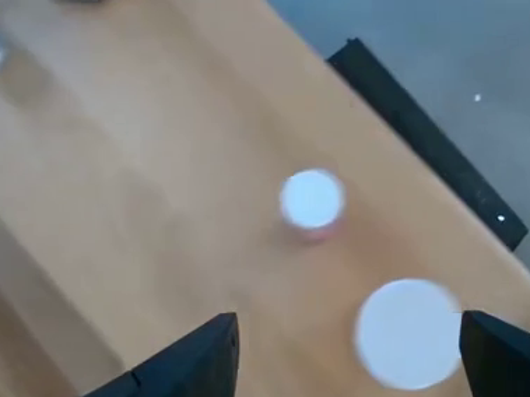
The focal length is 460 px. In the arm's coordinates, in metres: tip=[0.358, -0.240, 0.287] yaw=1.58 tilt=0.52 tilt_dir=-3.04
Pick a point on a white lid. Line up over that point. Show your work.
White lid: pixel (409, 316)
Going straight down, the gripper lands at: (350, 328)
Gap right in the picture ≈ 0.024 m
Gap up in the picture ≈ 0.005 m
Picture right, in the arm's axes = (cos(yaw), sin(yaw)) = (cos(1.58), sin(1.58)) = (-0.009, 1.000)
Picture up, in the arm's axes = (-sin(yaw), cos(yaw)) = (-1.000, -0.009)
Move = gap right × picture right + gap up × picture up = 0.024 × (-0.009, 1.000) + 0.005 × (-1.000, -0.009) = (-0.005, 0.024) m
New position = tip + move = (0.358, -0.240) + (-0.005, 0.024) = (0.353, -0.216) m
Length of the move = √((-0.005)² + 0.024²) = 0.025 m
Already lined up (within 0.02 m)? 0.025 ≥ 0.02, so no
